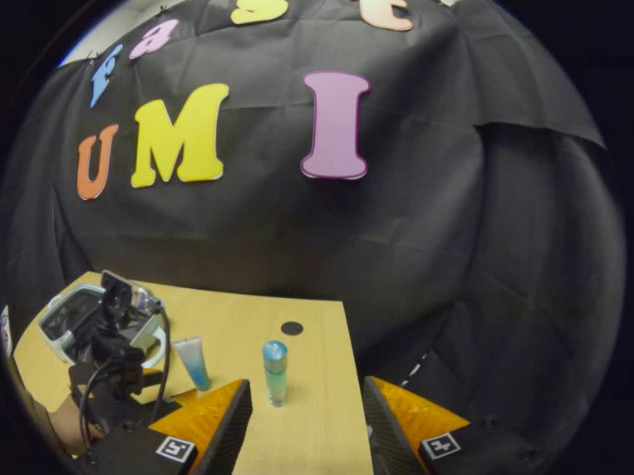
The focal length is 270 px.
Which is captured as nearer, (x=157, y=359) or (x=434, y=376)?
(x=157, y=359)

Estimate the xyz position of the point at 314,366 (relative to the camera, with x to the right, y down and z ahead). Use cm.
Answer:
(-0.3, 30.0, 50.5)

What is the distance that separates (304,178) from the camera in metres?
0.710

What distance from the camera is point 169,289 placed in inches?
31.32

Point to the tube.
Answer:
(192, 362)

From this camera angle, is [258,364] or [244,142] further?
[244,142]

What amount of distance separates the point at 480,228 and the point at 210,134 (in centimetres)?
83.2

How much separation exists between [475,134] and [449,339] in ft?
2.456

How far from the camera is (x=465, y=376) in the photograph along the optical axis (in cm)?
64.6

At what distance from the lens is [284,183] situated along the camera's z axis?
714mm

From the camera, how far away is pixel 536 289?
0.483 m

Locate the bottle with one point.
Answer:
(275, 373)

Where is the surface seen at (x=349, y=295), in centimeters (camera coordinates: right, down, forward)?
(10.0, 19.5, 80.4)

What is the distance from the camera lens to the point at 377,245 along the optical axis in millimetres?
758

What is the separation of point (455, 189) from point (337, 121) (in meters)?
0.384

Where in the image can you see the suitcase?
(68, 315)

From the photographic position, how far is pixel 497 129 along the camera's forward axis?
0.615m

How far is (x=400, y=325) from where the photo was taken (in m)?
0.835

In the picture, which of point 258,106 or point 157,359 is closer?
point 157,359

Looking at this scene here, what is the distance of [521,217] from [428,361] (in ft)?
2.204
